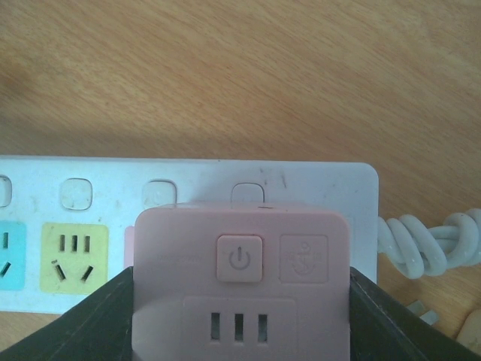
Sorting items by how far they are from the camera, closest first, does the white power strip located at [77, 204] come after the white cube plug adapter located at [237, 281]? yes
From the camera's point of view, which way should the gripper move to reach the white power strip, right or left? left
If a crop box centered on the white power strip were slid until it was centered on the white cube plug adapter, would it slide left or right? right
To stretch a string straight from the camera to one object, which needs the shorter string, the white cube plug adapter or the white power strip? the white cube plug adapter
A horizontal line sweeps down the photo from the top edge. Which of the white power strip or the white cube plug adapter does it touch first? the white power strip
